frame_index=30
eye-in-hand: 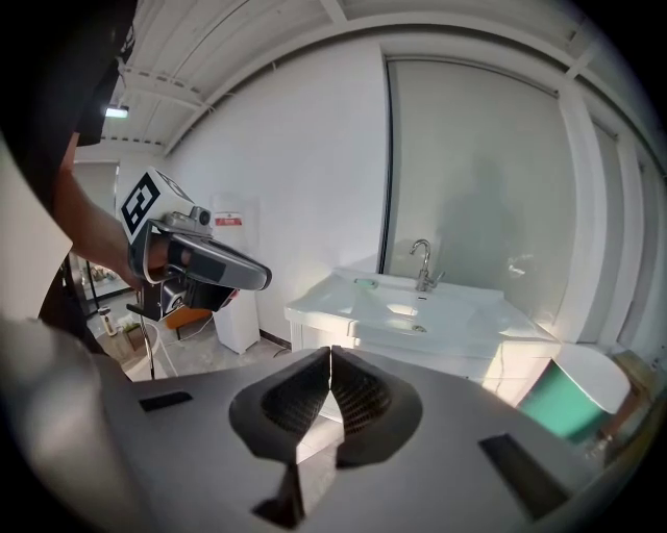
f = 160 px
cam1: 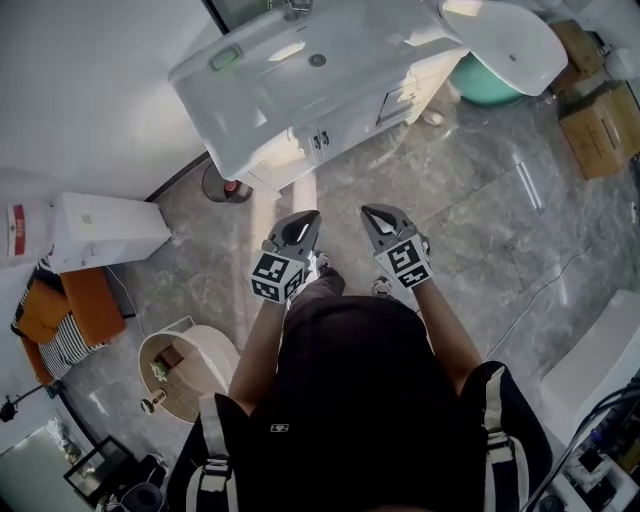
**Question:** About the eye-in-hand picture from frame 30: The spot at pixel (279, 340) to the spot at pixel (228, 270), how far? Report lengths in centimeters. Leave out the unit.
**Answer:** 136.7

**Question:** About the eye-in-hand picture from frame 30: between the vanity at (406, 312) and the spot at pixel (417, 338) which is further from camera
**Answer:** vanity at (406, 312)

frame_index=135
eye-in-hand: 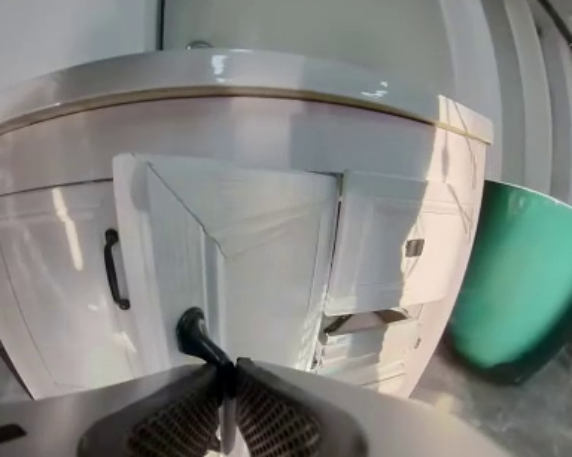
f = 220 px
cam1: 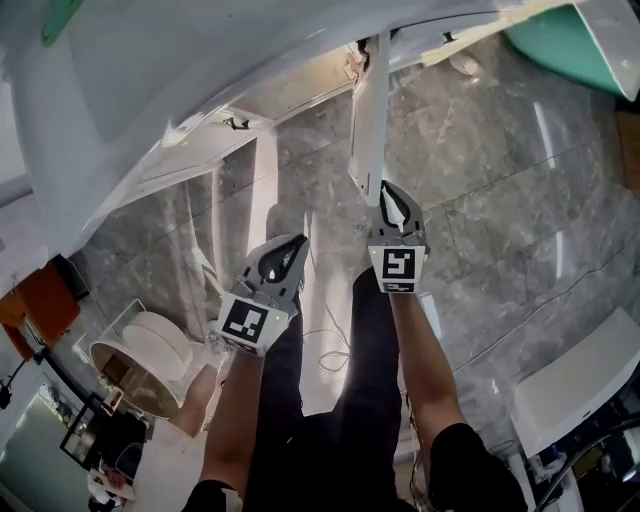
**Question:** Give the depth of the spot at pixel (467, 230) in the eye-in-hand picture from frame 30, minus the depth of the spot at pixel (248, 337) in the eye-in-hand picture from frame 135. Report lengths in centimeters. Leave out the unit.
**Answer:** 42.1

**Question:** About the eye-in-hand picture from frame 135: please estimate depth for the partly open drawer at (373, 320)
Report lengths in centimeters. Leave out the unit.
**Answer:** 41.0

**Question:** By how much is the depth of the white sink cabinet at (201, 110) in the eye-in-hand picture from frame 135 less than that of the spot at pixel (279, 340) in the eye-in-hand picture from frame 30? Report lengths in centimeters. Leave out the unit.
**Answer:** 103.8

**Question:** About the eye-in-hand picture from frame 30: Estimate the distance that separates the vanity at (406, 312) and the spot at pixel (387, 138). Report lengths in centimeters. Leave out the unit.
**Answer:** 93.1

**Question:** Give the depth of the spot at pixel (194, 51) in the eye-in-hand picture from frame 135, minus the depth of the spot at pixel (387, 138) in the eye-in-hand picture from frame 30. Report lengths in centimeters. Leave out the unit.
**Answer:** -50.5

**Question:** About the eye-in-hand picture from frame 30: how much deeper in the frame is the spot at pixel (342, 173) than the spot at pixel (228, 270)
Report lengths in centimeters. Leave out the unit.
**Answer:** 67.7

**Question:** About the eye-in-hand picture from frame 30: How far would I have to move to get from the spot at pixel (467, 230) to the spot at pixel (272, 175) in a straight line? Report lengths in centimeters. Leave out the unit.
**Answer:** 129.9

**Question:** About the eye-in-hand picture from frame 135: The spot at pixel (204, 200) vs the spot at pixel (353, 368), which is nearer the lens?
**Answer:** spot at pixel (204, 200)

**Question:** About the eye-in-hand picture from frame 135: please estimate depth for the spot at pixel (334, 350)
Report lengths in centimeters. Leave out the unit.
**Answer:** 40.0

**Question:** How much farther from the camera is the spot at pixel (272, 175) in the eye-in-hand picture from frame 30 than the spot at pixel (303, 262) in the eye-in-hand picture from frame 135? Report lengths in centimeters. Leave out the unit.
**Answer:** 66.6

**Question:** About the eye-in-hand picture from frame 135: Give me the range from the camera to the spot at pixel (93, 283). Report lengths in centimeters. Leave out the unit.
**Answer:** 23.9

